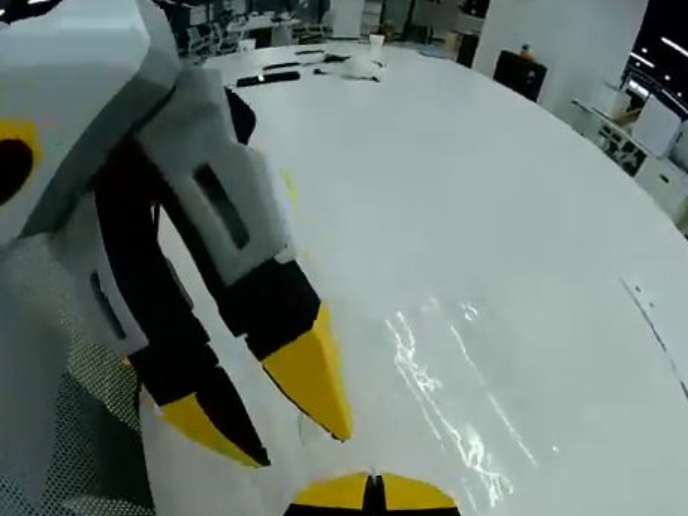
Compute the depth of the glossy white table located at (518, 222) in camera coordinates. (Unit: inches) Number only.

14.7

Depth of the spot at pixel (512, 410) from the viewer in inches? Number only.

7.9

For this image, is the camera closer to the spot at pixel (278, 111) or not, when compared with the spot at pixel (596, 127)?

Yes.

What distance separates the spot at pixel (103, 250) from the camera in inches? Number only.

3.4

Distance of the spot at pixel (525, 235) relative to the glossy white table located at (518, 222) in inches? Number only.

1.0

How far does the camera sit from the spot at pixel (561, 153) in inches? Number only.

24.4

